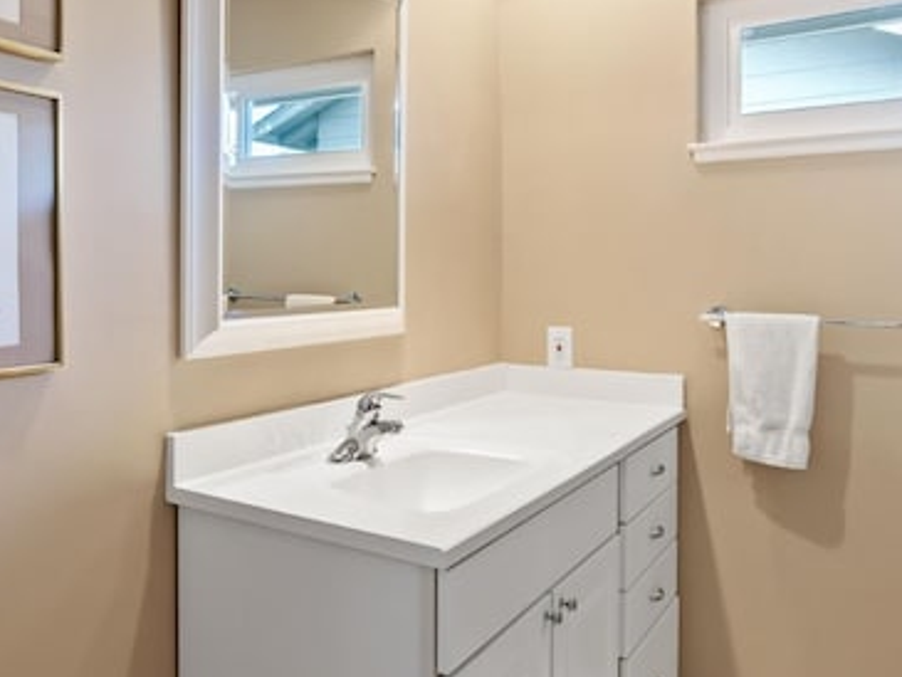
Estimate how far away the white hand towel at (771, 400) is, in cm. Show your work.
Edge pixels: (772, 313), (766, 466)
Actual span: about 38.1 cm
Apparent span = sqrt((772 - 766)^2 + (466 - 313)^2) = 153 px
Focal length: about 770 px
Depth = focal length * actual span / apparent span = 770 * 38.1 / 153 = 191.7 cm
